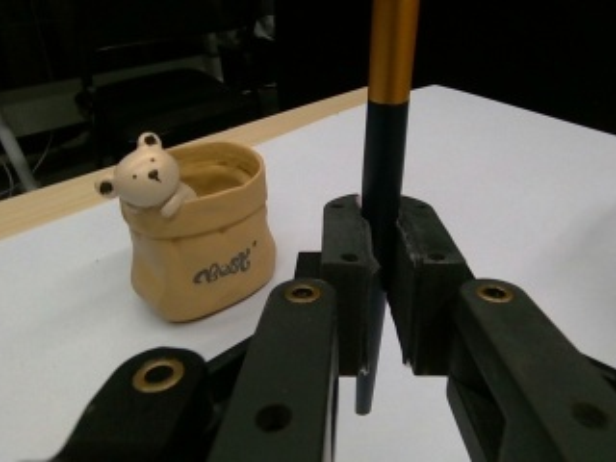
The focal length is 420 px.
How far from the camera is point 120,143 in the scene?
3.545ft

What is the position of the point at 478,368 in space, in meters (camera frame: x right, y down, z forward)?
(0.030, 0.024, 0.071)

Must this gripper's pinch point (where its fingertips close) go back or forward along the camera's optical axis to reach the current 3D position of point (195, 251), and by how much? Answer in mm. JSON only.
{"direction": "forward", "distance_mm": 108}

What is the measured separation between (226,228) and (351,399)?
10.6cm

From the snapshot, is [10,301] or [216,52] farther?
[216,52]

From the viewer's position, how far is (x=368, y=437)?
185 millimetres

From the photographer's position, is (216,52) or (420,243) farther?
(216,52)

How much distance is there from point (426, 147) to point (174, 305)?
297 mm

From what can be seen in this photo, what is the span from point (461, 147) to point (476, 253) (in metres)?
0.173

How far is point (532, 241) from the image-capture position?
0.953 feet

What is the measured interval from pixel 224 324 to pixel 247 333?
0.016 m

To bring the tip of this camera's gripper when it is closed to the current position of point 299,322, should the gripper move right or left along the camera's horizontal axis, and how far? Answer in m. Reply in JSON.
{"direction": "left", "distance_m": 0.021}

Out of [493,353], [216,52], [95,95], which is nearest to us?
[493,353]

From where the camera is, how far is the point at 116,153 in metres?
1.101

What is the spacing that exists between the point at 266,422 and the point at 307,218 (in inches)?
10.81

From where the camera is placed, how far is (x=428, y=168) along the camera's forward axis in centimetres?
38.2

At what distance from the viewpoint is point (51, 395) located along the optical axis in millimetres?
212

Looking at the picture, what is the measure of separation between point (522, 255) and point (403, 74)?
0.799ft

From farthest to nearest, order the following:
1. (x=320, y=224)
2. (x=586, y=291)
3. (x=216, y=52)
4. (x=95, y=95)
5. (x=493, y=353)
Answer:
1. (x=216, y=52)
2. (x=95, y=95)
3. (x=320, y=224)
4. (x=586, y=291)
5. (x=493, y=353)

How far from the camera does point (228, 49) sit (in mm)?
1643

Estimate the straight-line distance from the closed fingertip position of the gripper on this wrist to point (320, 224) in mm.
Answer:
208

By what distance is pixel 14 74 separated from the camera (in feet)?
4.753

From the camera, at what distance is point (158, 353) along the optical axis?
2.52 inches

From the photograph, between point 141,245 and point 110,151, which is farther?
point 110,151

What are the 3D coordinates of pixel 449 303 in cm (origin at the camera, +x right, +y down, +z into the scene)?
(2.8, 1.4, 7.9)

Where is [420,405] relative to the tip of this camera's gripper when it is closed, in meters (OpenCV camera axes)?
(0.034, 0.082, 0.085)

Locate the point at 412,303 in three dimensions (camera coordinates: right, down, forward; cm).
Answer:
(2.1, 1.4, 8.1)
